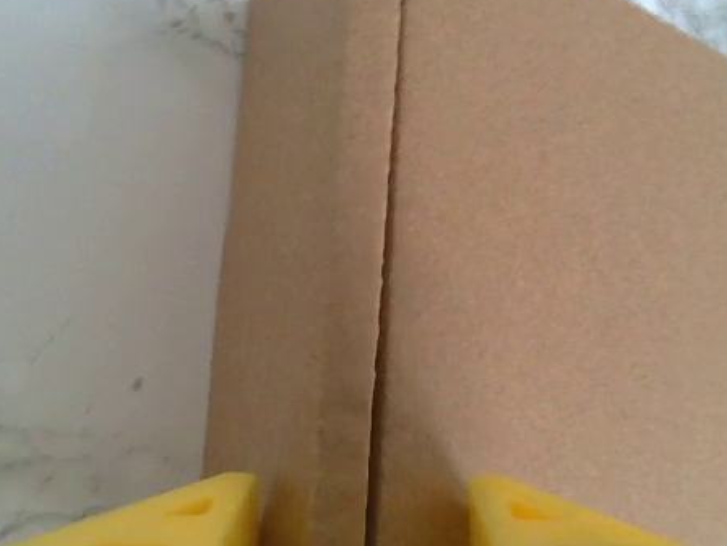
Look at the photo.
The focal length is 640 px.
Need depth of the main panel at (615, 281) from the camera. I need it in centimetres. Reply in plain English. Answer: Somewhere near 11.7cm.
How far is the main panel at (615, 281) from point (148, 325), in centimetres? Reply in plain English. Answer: Around 8.6cm.
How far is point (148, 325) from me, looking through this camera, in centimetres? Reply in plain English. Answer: That's 11.6cm.
